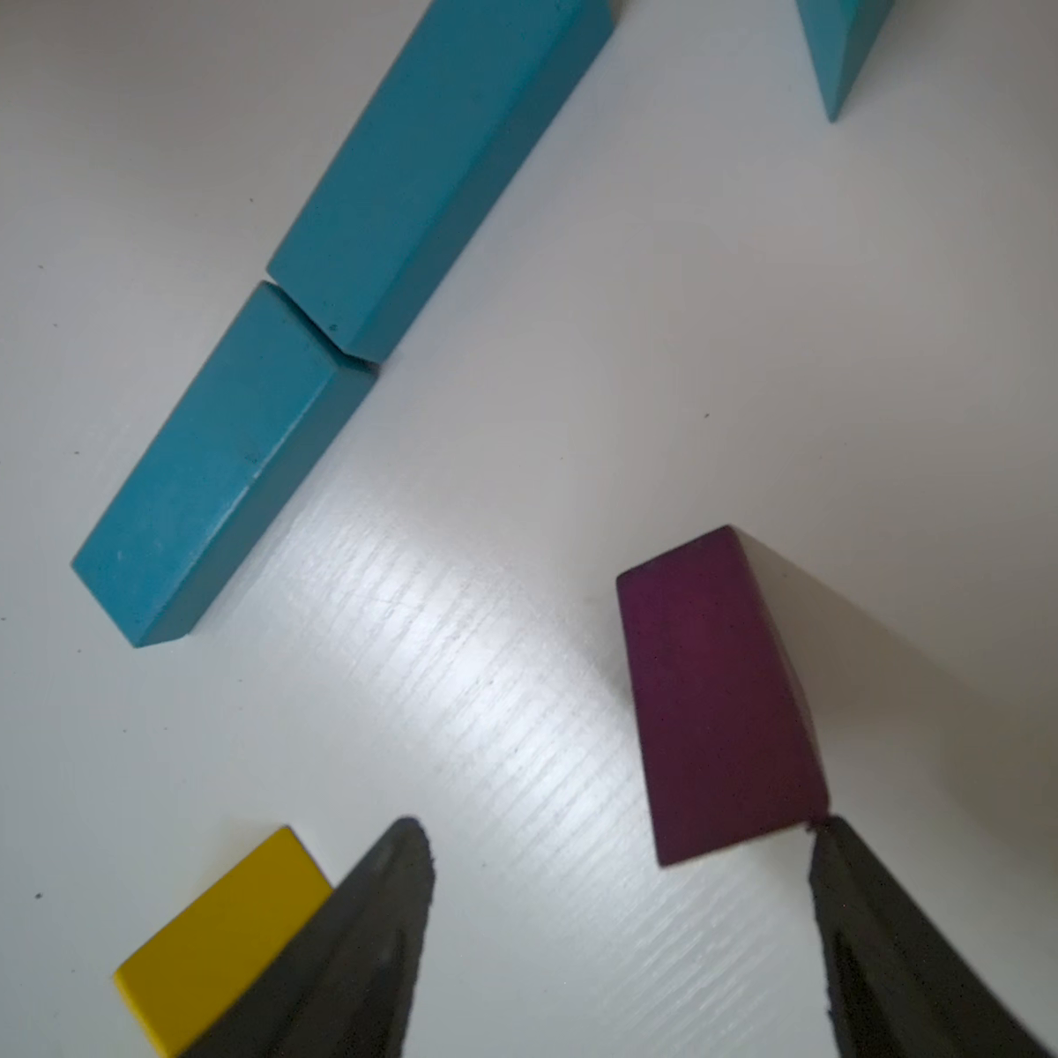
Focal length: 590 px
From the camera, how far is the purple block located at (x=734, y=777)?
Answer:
roughly 92 millimetres
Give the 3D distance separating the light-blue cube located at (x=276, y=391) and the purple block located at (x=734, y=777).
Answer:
roughly 126 millimetres
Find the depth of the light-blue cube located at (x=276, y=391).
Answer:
roughly 139 millimetres
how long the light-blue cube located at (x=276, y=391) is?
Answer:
roughly 88 millimetres
